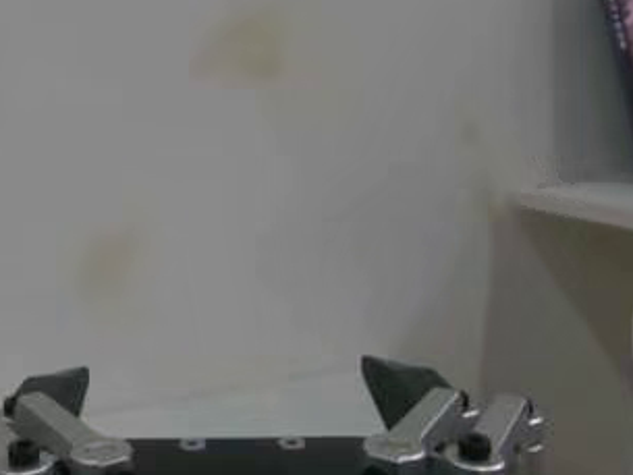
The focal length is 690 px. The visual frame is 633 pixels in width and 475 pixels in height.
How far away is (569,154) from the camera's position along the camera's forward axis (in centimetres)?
74.0

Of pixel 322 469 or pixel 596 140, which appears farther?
pixel 596 140

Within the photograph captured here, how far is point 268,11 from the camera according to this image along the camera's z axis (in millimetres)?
621

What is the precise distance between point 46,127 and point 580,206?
46.3 centimetres

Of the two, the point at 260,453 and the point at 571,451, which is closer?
the point at 260,453

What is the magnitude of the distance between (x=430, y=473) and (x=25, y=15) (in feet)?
1.759

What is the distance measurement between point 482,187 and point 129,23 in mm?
377

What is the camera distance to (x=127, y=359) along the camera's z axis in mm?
622

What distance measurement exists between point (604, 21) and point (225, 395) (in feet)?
1.628

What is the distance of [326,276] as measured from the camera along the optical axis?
0.674m

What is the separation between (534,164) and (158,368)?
1.386 feet

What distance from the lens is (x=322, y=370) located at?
683mm

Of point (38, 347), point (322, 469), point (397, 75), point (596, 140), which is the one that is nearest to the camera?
point (322, 469)

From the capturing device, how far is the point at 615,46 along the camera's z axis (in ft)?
2.225

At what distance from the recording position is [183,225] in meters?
0.622

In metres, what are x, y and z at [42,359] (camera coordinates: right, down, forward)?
(-0.251, 0.113, 0.597)

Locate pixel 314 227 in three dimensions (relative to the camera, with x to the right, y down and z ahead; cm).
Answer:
(-0.5, -1.0, 66.3)

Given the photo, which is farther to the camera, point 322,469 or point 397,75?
point 397,75

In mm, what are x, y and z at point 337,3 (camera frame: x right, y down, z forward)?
(17, -217, 641)

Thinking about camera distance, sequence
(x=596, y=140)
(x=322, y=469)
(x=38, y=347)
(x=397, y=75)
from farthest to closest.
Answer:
(x=596, y=140), (x=397, y=75), (x=38, y=347), (x=322, y=469)

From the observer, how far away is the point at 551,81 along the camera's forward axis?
72.4 cm

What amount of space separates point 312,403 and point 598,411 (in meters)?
0.346

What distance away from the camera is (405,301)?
0.704 metres
